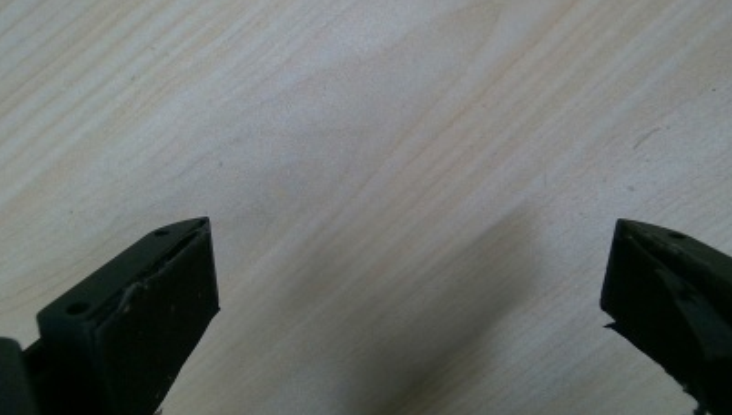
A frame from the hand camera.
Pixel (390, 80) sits 121 millimetres from the camera.
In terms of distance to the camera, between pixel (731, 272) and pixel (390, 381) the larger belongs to pixel (390, 381).
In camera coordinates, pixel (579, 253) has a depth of 117 millimetres.
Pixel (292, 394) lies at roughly 123 millimetres from the camera.
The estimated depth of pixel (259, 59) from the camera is 124 millimetres.
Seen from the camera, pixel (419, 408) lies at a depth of 120 millimetres.
